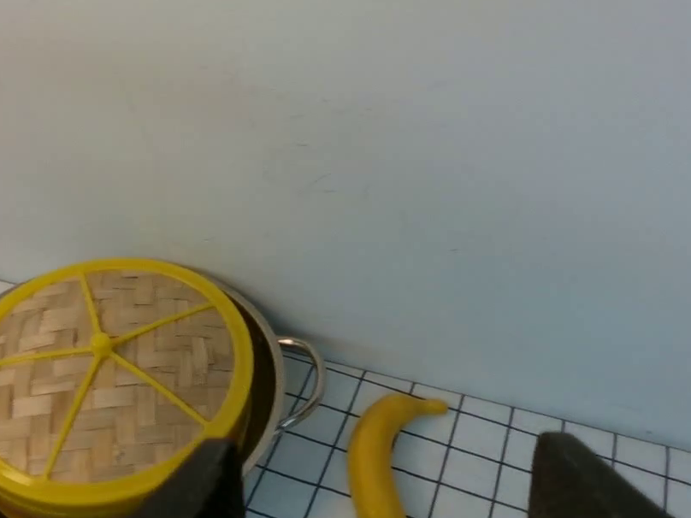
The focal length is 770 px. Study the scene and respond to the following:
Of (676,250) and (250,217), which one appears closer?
(676,250)

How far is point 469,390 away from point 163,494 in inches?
25.63

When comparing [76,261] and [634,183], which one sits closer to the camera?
[634,183]

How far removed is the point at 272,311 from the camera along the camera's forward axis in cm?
72.1

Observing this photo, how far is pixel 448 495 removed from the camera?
0.65m

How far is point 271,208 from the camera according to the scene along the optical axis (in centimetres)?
63.9

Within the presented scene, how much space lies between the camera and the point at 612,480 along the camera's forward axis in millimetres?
95

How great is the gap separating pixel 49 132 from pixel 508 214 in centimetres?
37.5

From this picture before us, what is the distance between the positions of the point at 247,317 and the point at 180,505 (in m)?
0.59

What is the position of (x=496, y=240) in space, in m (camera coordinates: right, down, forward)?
(0.117, -0.014, 0.602)

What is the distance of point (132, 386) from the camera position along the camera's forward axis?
0.57 metres

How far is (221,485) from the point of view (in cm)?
9.8

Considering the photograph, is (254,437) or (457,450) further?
(457,450)

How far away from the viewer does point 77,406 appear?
1.834 feet

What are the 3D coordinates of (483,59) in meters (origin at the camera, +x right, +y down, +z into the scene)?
(0.089, -0.129, 0.507)

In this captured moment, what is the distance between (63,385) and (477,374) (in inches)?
14.02

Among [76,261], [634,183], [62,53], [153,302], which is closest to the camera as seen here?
[634,183]

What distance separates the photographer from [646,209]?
55.0cm

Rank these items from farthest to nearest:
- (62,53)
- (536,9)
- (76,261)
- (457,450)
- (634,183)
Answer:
(76,261) → (457,450) → (62,53) → (634,183) → (536,9)

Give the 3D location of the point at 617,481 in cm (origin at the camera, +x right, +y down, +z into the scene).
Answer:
(3.4, 2.8, 9.5)

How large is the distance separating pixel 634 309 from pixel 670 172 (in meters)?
0.13

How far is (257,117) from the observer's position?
58.2 cm

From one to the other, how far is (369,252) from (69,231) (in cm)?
28.1
